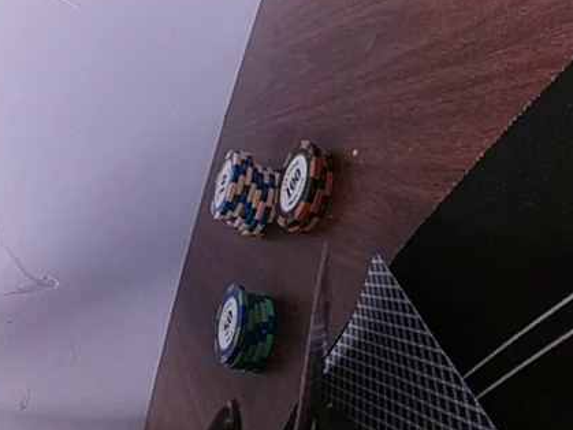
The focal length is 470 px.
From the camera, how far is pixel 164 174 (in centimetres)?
49.0

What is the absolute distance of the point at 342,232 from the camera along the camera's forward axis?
0.18 meters

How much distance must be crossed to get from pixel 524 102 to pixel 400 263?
0.191 ft

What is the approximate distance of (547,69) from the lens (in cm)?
9.8

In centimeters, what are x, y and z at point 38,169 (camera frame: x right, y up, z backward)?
(-26.5, 4.5, -44.7)

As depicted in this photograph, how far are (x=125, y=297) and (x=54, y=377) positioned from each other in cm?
14.1

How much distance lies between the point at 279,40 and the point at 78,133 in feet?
0.84

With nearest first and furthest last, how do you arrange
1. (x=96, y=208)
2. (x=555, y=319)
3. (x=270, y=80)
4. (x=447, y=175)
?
(x=555, y=319) → (x=447, y=175) → (x=270, y=80) → (x=96, y=208)

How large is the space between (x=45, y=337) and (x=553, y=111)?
54.0 cm

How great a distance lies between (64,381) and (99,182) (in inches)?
9.69

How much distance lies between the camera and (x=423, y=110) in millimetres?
145

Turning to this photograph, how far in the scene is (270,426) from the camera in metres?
0.19

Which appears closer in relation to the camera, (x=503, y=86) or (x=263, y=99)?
(x=503, y=86)

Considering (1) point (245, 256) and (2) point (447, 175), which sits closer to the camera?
(2) point (447, 175)

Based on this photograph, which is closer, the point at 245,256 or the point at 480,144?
the point at 480,144

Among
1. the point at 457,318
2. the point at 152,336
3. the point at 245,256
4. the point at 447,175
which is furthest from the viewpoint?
the point at 152,336

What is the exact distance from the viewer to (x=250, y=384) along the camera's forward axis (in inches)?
8.79

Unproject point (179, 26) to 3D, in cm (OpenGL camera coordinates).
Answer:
(-11.7, 20.5, -47.1)

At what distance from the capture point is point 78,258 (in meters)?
0.48

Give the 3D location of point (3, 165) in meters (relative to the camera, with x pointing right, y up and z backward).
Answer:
(-0.303, 0.049, -0.432)

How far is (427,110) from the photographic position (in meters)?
0.14

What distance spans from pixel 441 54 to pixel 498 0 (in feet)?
0.09

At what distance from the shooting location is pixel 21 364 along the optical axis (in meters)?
0.47
